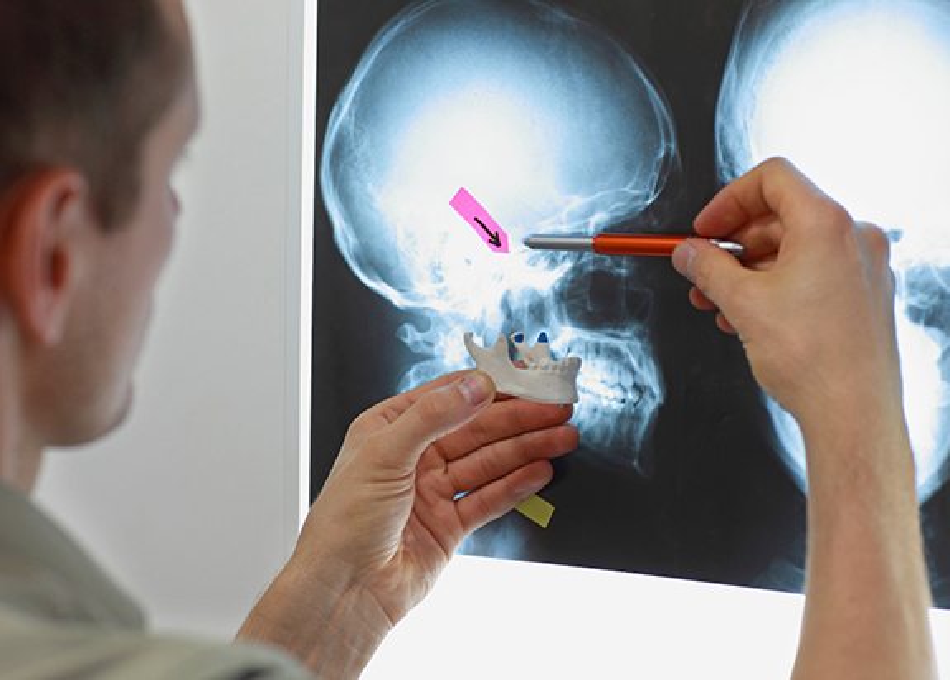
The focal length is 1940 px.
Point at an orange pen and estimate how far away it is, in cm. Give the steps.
Pixel: (623, 245)
Opposite edges: (524, 241), (744, 248)
Size in the image = sqrt((744 - 524)^2 + (248 - 241)^2) = 220 px
True size: about 12.2 cm
Distance = focal length * true size / size in the image = 1940 * 12.2 / 220 = 107.6 cm
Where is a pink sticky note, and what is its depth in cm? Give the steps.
Pixel: (479, 221)
Opposite edges: (456, 193), (508, 251)
Size in the image = sqrt((508 - 456)^2 + (251 - 193)^2) = 78 px
True size: about 4.6 cm
Distance = focal length * true size / size in the image = 1940 * 4.6 / 78 = 114.4 cm
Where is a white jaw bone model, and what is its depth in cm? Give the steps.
Pixel: (532, 373)
Opposite edges: (466, 347), (575, 387)
Size in the image = sqrt((575 - 466)^2 + (387 - 347)^2) = 116 px
True size: about 6.8 cm
Distance = focal length * true size / size in the image = 1940 * 6.8 / 116 = 113.7 cm
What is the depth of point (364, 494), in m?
1.09
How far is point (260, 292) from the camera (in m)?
1.24
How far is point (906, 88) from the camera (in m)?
1.05
